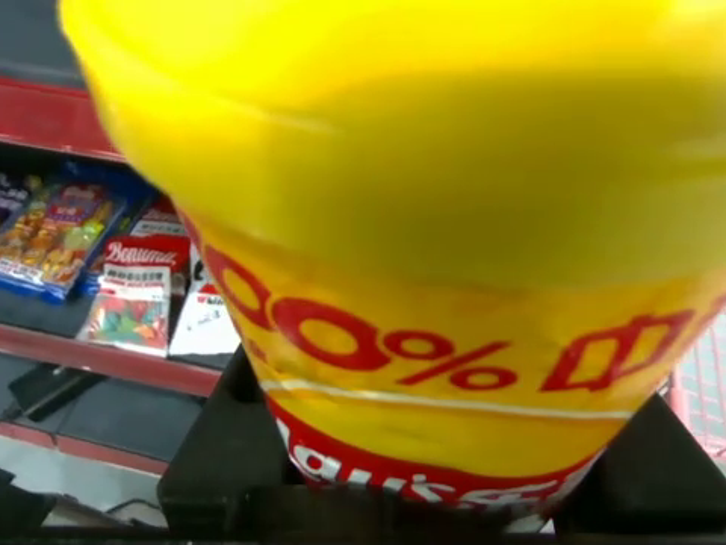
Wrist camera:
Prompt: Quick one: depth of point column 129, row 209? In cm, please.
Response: 77.7 cm

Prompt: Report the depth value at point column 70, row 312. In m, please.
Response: 0.700 m

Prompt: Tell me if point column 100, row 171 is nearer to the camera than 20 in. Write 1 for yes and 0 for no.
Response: 0

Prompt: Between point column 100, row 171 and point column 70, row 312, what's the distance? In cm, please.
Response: 24.3 cm

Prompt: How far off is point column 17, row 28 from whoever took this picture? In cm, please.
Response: 35.5 cm

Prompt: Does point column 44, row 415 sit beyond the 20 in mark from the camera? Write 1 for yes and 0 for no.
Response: 1

